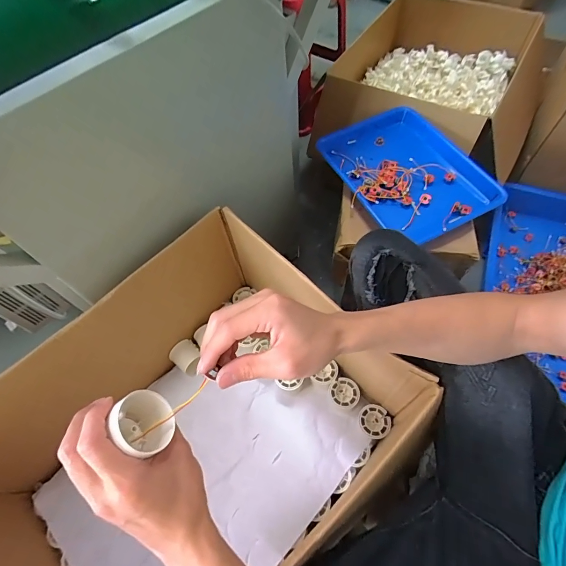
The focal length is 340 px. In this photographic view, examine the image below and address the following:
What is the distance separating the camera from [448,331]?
343 millimetres

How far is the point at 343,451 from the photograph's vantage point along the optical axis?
607 millimetres

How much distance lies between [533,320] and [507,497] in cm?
19.8

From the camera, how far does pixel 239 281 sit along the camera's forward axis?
71.7 centimetres

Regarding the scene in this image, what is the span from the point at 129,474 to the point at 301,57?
625mm

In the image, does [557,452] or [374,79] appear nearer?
[557,452]

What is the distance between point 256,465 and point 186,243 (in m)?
0.411

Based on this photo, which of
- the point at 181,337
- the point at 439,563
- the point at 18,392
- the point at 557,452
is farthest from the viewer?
the point at 181,337

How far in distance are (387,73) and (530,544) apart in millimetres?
1179

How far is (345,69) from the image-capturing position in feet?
3.818

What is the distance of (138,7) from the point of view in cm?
45.0

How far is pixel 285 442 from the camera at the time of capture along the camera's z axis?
0.614 meters

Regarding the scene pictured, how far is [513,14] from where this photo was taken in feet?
3.204

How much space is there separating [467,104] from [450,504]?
3.589ft

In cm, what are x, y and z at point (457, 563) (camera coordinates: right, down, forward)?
(18.6, 30.0, 36.2)

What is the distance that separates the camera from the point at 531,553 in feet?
1.137

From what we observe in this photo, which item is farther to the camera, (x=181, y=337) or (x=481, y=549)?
(x=181, y=337)

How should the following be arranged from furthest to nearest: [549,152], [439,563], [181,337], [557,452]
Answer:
1. [549,152]
2. [181,337]
3. [557,452]
4. [439,563]

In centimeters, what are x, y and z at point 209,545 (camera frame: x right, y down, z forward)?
(-5.7, 20.4, 26.4)

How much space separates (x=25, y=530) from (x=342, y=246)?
2.415 feet

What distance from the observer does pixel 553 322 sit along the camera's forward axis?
0.330 m

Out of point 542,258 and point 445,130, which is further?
point 542,258

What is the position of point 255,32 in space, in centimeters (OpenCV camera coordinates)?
(-4.0, -36.4, 49.3)
